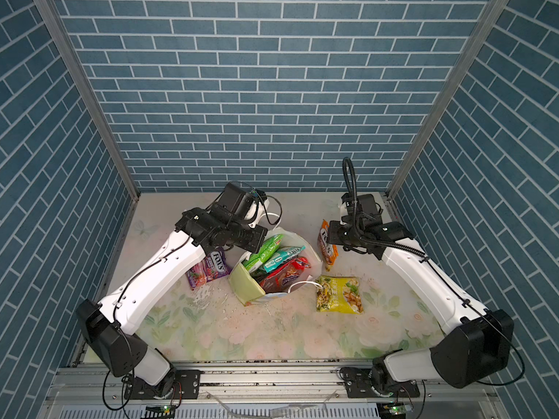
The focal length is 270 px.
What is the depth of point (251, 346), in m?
0.822
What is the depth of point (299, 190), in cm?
127.1
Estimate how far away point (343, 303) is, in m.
0.872
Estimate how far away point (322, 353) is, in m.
0.809
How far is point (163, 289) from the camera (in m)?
0.459
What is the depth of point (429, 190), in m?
1.020
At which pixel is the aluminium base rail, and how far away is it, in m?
(303, 397), 0.746 m
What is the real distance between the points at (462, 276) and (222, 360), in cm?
79.6
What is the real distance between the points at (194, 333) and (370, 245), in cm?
59.7
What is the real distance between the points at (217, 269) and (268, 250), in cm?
25.0
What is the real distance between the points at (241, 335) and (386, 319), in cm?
47.6
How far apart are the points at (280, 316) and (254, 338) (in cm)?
10.9
